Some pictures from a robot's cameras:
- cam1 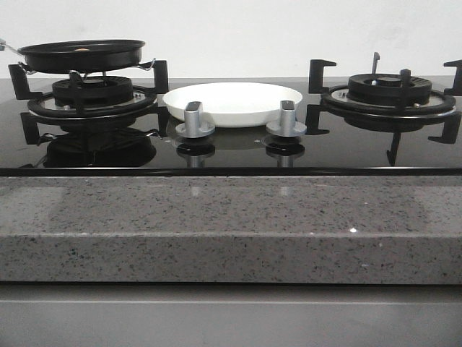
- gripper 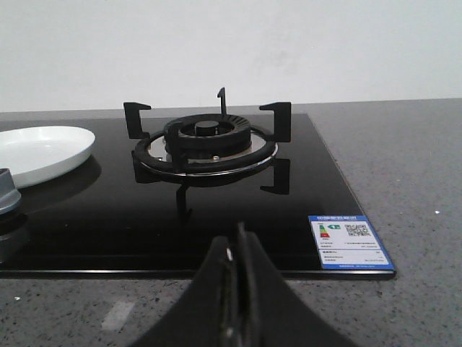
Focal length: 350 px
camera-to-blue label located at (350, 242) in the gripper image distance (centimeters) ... 26.2
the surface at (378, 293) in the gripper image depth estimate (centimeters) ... 22.4
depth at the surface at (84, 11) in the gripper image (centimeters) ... 65.5
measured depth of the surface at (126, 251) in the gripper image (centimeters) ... 26.7
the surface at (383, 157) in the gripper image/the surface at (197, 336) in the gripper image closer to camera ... surface at (197, 336) in the gripper image
